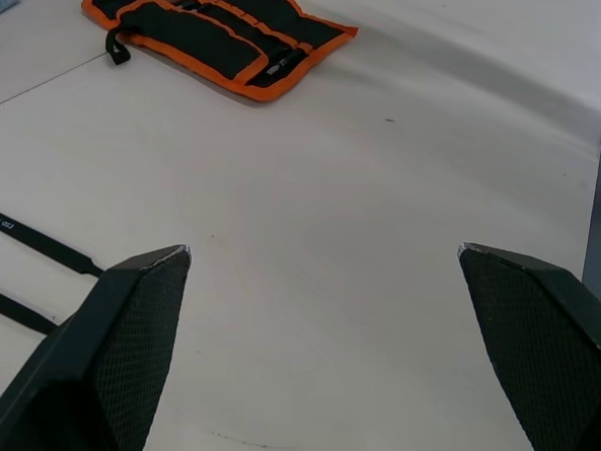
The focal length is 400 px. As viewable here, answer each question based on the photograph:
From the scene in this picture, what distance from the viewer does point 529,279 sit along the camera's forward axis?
0.07 metres

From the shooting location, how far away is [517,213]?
11.28 inches

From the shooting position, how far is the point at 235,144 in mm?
288

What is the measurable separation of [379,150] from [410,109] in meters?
0.07

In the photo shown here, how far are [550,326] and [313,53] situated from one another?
13.44 inches

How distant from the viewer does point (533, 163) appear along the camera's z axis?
1.065 ft

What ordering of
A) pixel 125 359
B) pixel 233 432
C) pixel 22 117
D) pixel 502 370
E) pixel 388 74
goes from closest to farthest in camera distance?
pixel 125 359, pixel 502 370, pixel 233 432, pixel 22 117, pixel 388 74

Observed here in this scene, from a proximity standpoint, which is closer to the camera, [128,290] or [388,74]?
[128,290]

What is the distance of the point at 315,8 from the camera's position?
0.43m

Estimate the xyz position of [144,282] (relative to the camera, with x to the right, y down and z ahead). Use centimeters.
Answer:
(-2.8, 1.0, 7.2)

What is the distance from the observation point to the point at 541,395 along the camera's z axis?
0.07m

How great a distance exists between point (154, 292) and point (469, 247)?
0.07 meters

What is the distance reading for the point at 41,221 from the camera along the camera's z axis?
229mm

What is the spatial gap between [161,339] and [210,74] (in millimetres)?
278

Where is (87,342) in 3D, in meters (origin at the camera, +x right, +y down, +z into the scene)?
(-0.031, 0.017, 0.058)

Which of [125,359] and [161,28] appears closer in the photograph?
[125,359]

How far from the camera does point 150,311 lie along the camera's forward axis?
0.245 feet

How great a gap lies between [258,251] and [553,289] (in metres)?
0.18

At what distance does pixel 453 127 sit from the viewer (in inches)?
13.28

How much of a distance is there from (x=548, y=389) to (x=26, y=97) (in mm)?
354

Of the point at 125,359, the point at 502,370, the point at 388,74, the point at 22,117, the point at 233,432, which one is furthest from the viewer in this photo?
the point at 388,74

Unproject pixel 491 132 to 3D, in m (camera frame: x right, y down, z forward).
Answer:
(0.163, -0.080, 0.341)

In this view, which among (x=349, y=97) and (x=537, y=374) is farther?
(x=349, y=97)
